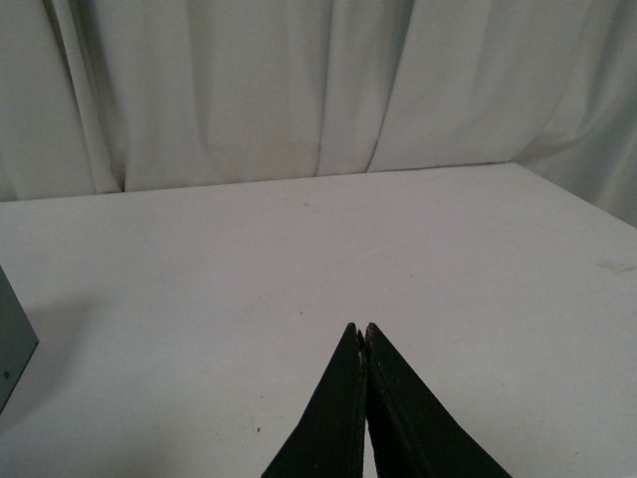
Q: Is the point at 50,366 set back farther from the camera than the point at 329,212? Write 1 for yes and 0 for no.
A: 0
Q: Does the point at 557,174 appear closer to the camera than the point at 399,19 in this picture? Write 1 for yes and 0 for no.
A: 0
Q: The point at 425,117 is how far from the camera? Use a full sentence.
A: The distance from the camera to the point at 425,117 is 585 millimetres.
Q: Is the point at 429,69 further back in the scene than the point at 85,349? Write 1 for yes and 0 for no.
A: 1
